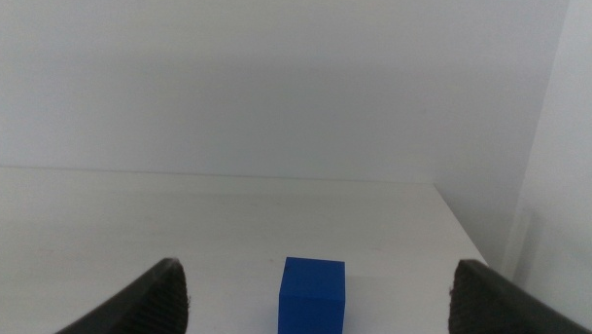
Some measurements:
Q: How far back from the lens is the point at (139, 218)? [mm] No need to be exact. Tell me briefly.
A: Depth: 532 millimeters.
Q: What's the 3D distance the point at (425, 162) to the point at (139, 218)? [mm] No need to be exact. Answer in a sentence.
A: I get 408 millimeters.
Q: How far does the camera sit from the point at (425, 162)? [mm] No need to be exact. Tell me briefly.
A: About 656 millimeters from the camera.
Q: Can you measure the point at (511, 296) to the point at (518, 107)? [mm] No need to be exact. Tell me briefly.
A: Around 605 millimeters, point to point.
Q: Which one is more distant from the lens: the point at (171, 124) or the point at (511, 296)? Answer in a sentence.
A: That's the point at (171, 124).
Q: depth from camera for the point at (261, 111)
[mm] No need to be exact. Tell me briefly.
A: Looks like 628 millimeters.
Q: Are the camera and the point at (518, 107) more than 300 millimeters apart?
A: yes
